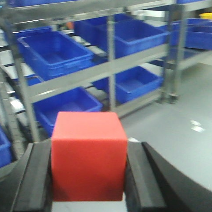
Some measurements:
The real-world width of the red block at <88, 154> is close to three centimetres.
